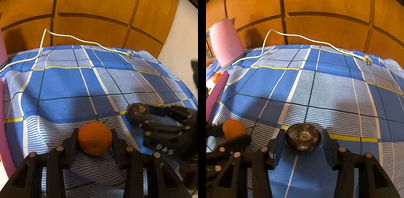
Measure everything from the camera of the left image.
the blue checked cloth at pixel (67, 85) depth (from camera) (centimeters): 18
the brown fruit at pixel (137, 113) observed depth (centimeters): 15
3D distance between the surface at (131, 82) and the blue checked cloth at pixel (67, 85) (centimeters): 17
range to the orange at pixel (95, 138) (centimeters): 9
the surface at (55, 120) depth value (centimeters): 12
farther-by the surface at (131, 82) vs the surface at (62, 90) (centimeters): 8
